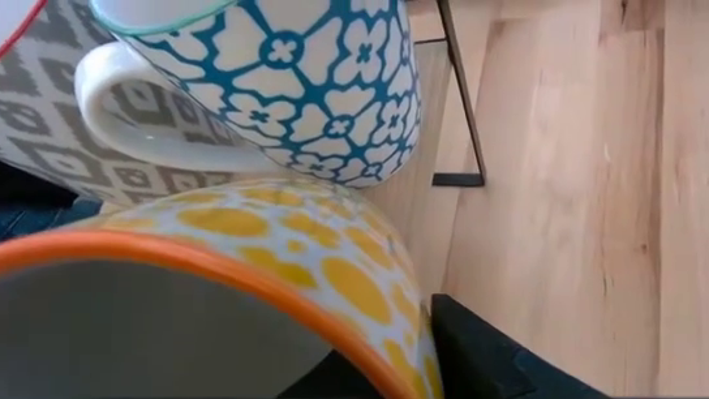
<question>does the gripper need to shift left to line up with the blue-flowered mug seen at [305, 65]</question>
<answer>Yes</answer>
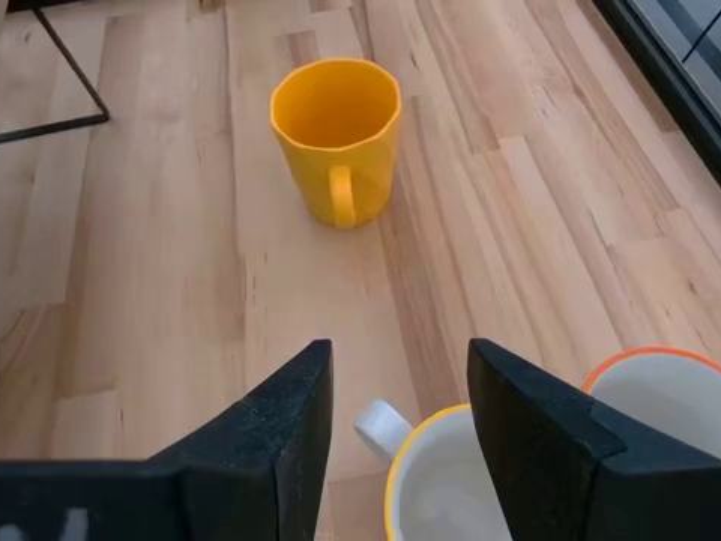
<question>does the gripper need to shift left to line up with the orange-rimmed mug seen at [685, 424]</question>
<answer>No</answer>
